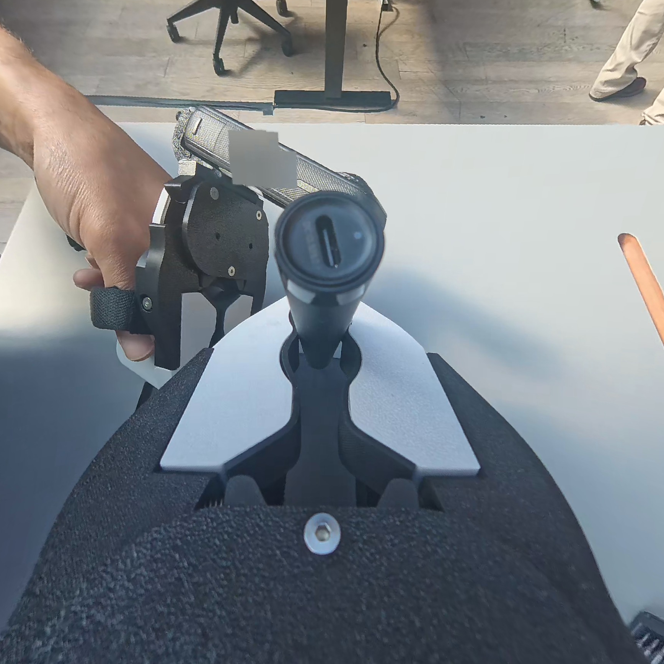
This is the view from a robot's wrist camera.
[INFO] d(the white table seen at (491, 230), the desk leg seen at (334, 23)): 1413 mm
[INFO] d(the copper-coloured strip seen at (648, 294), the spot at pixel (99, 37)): 2541 mm
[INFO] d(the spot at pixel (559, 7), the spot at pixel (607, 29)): 309 mm
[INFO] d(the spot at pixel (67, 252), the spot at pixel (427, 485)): 350 mm
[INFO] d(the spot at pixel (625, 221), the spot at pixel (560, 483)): 269 mm
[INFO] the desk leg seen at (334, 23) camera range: 1160 mm
